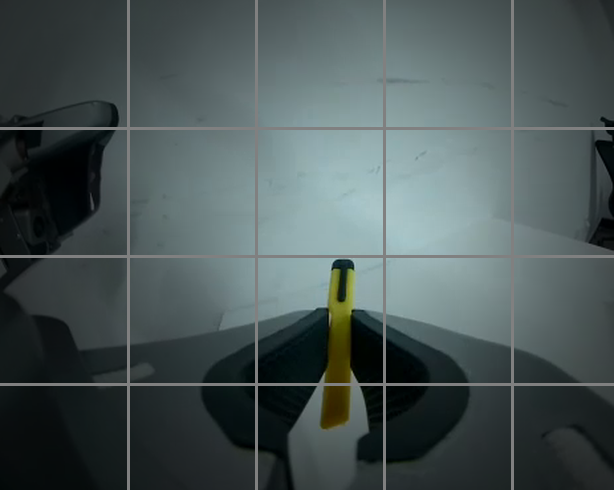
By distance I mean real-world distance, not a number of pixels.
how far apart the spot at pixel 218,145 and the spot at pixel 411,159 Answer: 30.1 centimetres
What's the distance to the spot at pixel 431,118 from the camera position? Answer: 26.3 centimetres
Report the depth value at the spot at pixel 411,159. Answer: 28.6 centimetres
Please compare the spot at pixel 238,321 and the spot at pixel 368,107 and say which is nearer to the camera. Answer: the spot at pixel 368,107
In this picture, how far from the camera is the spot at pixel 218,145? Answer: 24.5 centimetres
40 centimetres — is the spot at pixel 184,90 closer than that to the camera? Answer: yes
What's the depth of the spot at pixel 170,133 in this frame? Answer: 23.0 centimetres
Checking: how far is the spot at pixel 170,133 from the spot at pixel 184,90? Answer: 6.2 centimetres
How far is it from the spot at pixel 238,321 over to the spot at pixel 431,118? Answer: 48.4 centimetres
